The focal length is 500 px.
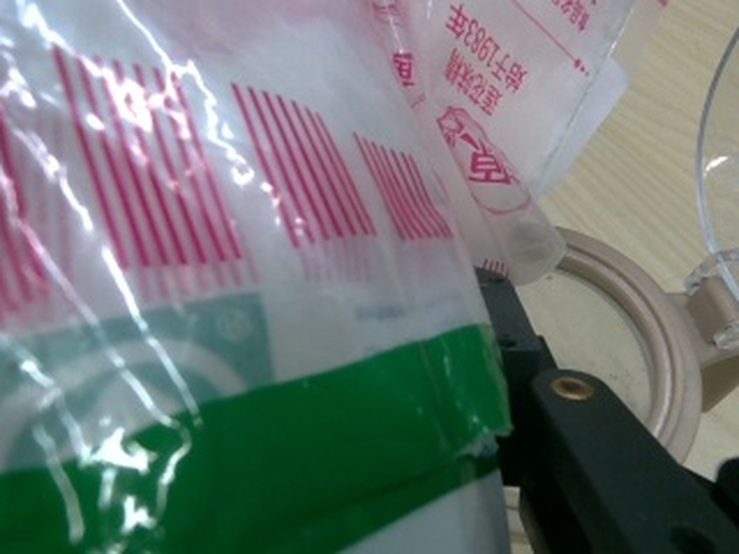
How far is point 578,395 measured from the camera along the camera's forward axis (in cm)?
7.3

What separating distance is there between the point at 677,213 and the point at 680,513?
230mm

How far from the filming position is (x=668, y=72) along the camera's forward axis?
29.1 centimetres

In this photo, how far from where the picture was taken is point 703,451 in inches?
7.07

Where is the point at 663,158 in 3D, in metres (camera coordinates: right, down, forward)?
(0.159, -0.064, 0.256)

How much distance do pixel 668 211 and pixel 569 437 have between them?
0.222 meters

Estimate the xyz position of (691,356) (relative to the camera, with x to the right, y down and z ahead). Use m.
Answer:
(0.068, 0.017, 0.099)

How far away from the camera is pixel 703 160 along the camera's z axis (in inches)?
4.22

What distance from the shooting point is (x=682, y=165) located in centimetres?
25.2

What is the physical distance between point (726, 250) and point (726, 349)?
0.025m

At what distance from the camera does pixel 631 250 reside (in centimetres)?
22.9

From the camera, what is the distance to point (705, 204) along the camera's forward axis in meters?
0.108

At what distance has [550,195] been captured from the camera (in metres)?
0.255

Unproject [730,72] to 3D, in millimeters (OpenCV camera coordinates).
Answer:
(77, -43, 99)

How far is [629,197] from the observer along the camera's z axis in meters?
0.247
